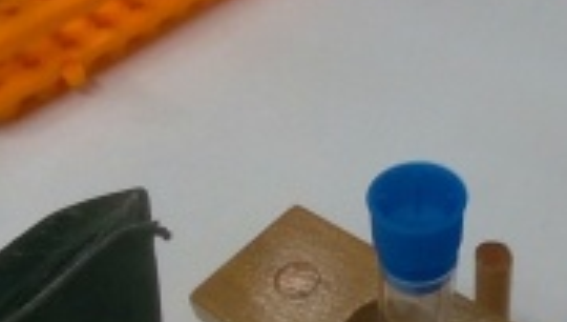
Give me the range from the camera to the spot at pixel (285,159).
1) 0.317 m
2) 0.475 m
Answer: 1) 0.317 m
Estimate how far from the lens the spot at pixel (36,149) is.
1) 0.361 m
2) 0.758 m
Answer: 1) 0.361 m
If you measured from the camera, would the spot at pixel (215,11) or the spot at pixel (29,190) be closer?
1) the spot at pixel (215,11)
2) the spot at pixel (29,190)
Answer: 2) the spot at pixel (29,190)
